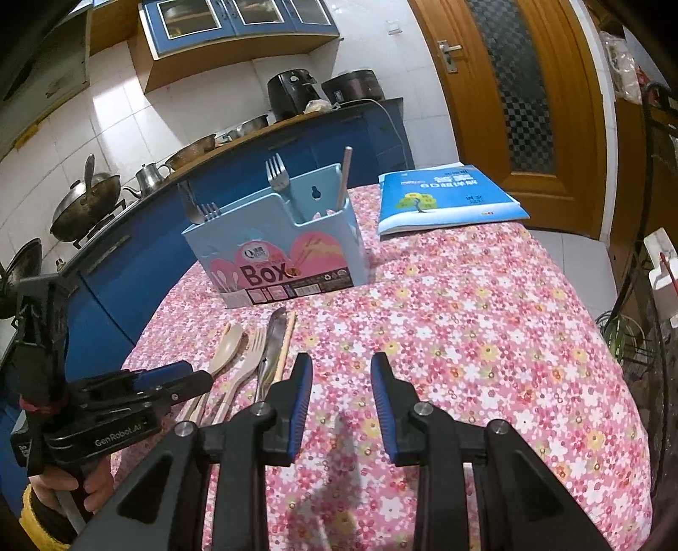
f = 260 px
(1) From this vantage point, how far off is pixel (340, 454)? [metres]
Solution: 0.134 metres
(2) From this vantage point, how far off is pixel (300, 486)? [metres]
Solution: 0.123 metres
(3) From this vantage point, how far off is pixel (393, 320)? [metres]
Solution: 0.202 metres
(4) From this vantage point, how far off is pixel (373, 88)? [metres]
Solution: 1.057 metres
